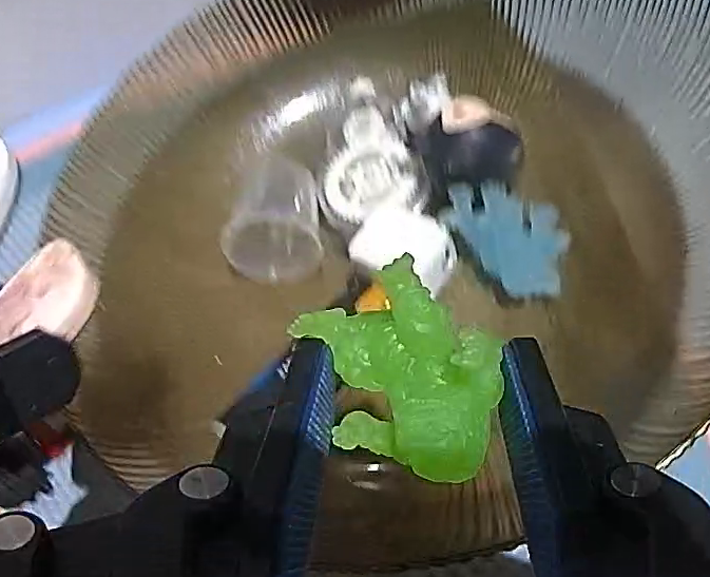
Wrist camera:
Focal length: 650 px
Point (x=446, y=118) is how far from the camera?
0.251 m
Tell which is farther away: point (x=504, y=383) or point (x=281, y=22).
Point (x=281, y=22)
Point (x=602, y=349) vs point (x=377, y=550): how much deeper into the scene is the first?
0.071 m
